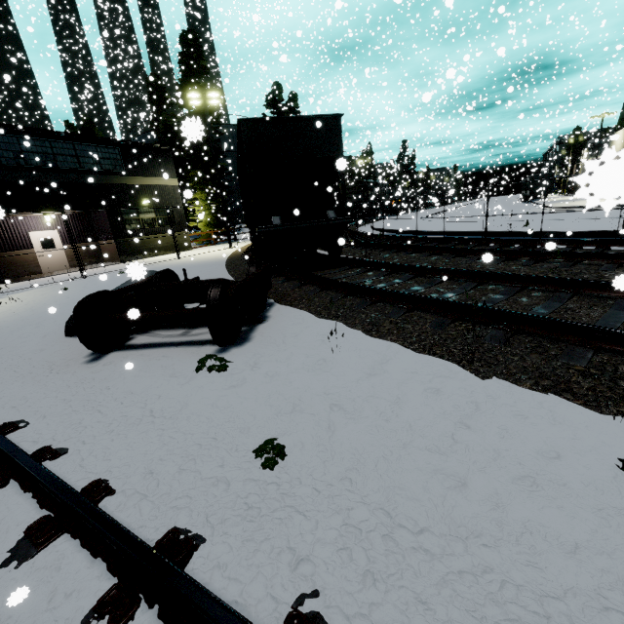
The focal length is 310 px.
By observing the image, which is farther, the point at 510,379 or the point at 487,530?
the point at 510,379

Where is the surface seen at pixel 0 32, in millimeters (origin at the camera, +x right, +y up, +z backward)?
(-76942, 68995, -77062)

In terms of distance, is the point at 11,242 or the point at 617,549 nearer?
the point at 617,549

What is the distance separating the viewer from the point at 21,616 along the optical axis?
1.48m

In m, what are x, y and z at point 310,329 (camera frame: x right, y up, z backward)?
(-0.02, -0.28, -5.11)

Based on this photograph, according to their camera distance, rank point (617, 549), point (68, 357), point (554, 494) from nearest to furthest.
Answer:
point (617, 549) → point (554, 494) → point (68, 357)

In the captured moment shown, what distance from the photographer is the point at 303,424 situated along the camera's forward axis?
2.79 m

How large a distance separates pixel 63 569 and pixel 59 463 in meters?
1.05

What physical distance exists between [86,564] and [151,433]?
1.19 meters

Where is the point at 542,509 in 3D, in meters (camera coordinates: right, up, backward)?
(1.36, -1.17, -1.84)

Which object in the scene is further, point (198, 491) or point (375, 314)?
point (375, 314)

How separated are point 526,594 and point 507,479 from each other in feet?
2.39

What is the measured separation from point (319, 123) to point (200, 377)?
7999mm

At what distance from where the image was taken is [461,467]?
85.8 inches

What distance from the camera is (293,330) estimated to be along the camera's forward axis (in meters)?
5.18

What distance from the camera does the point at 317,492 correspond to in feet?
6.75

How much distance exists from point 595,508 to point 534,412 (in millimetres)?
917

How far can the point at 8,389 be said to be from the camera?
3.89m

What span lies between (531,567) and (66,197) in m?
24.2

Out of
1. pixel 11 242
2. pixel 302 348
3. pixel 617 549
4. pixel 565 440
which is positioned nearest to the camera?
pixel 617 549

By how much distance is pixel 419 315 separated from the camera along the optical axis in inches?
192

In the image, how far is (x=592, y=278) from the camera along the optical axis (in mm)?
6137

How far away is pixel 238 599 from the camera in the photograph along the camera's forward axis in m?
1.45
